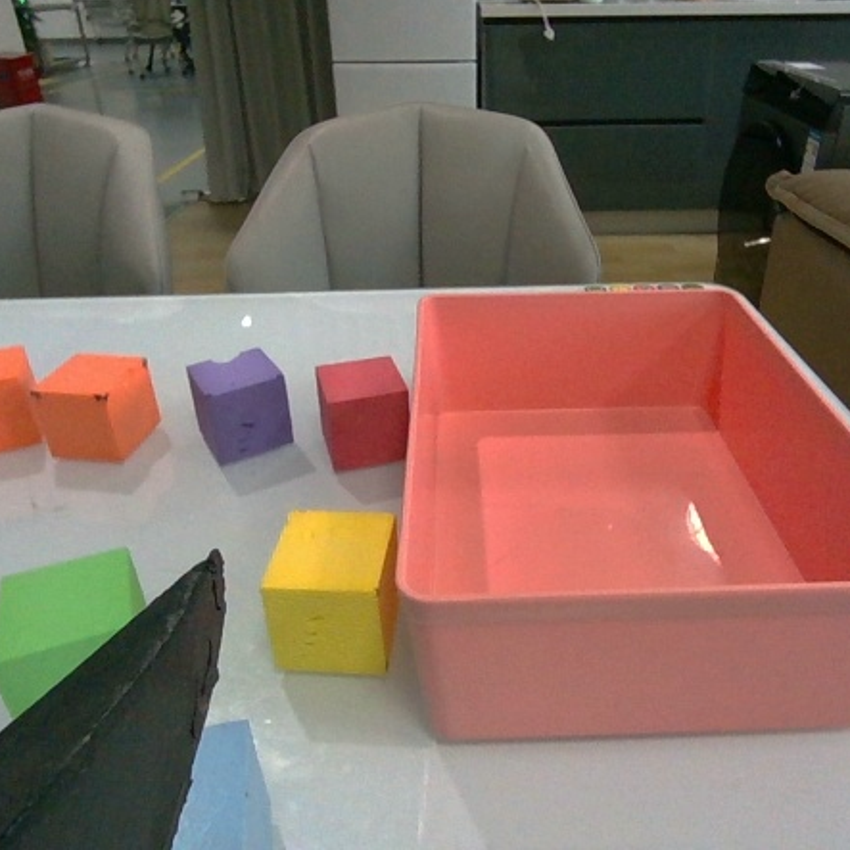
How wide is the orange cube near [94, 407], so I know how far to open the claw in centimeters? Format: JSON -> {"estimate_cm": 8.8}
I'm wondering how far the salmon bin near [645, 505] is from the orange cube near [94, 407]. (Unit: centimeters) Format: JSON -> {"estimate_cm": 40.2}
